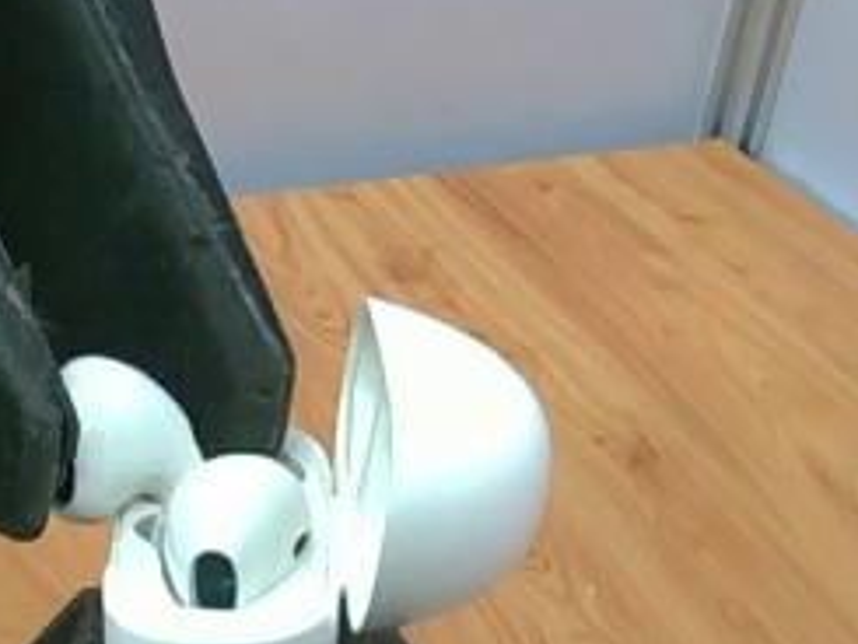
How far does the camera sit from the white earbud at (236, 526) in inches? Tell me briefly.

Roughly 5 in.

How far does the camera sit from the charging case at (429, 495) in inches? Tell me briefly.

Roughly 4 in.

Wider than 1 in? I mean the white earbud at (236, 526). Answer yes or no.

No

